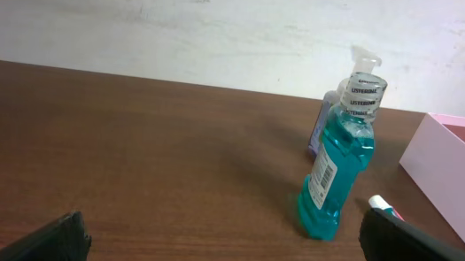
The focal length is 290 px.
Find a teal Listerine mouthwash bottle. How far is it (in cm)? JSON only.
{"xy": [344, 157], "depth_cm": 26.4}
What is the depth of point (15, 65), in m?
0.58
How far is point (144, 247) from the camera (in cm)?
27.0
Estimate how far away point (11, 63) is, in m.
0.59
